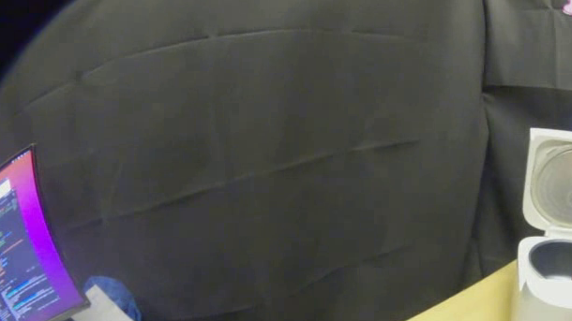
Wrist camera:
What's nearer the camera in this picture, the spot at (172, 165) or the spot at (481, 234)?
the spot at (172, 165)
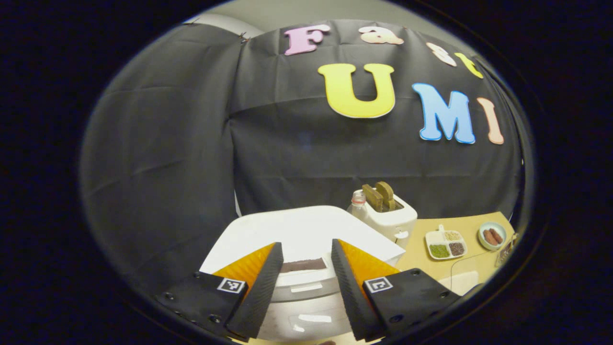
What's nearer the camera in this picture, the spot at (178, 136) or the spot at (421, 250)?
the spot at (421, 250)
